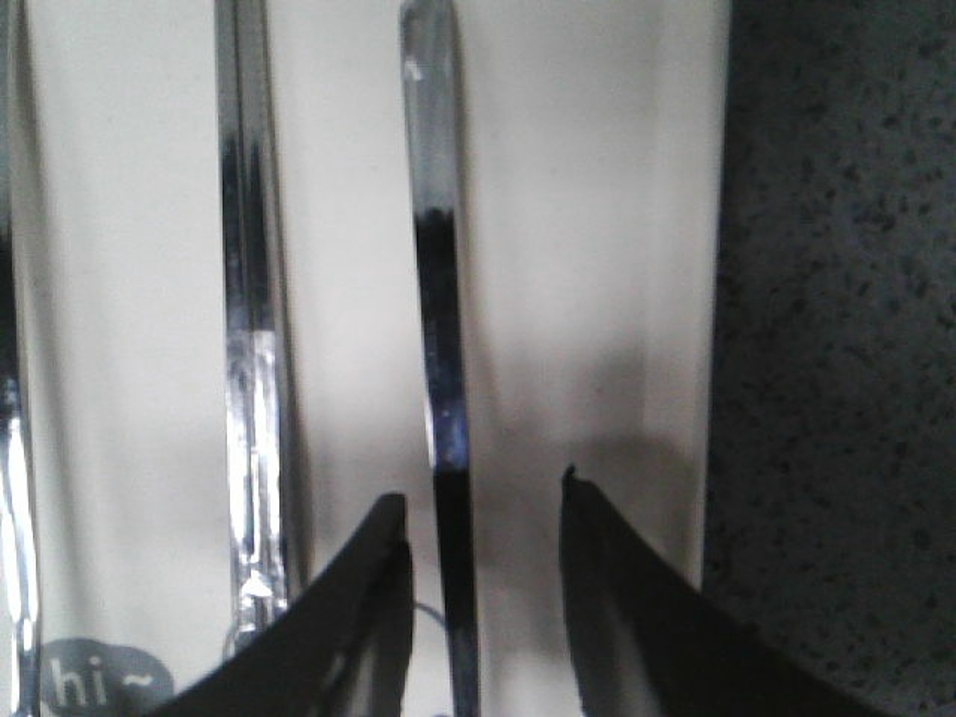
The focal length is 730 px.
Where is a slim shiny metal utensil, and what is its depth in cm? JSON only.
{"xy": [429, 93], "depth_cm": 12.9}
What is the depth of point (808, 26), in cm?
12.2
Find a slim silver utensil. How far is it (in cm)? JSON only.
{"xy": [257, 451], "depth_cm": 13.8}
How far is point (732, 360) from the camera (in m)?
0.128
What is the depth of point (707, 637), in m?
0.073
